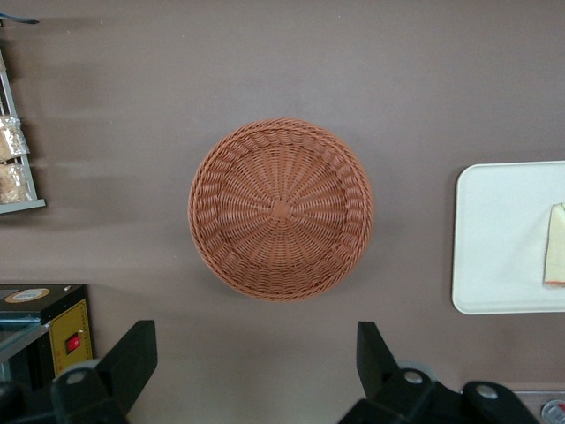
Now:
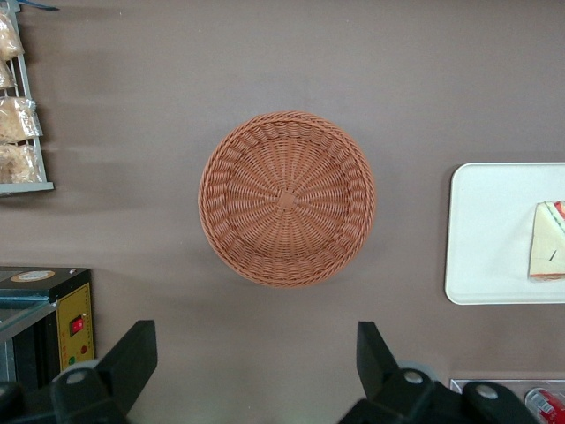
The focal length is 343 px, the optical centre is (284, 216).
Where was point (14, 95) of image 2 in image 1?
[0, 114]
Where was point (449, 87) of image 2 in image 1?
[452, 83]
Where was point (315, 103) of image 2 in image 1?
[308, 107]
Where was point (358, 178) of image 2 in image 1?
[355, 186]
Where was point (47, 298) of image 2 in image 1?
[38, 319]
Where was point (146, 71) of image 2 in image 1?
[130, 81]
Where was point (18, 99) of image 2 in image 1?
[3, 117]
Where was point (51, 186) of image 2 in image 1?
[43, 203]
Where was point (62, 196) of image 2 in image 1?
[54, 212]
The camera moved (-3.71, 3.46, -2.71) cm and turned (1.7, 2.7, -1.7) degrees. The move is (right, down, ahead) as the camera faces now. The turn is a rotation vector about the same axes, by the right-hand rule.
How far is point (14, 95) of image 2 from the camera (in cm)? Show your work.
Same point in image 1: (0, 114)
Lens distortion: small
Without the rotation = (0, 114) rotated by (-1.7, -2.7, 1.7) degrees = (-22, 112)
Parallax in x = -22 - 14 = -36 px
Pixels from centre = -22 - 284 = -306 px
Depth = (focal length · move right - pixels from centre · move ahead) / parallax = (343 · (-3.71) - (-306) · (-2.71)) / (-36) = (-1272.53 - 829.26) / (-36) = -2101.79 / (-36) = 58.4 cm
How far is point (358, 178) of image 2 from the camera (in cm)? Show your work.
Same point in image 1: (355, 186)
Lens distortion: small
Without the rotation = (355, 186) rotated by (-1.7, -2.7, 1.7) degrees = (339, 198)
Parallax in y = 198 - 178 = 20 px
Pixels from centre = 198 - 216 = -18 px
Depth = (focal length · move down - pixels from centre · move ahead) / parallax = (343 · 3.46 - (-18) · (-2.71)) / 20 = (1186.78 - 48.78) / 20 = 1138 / 20 = 56.9 cm
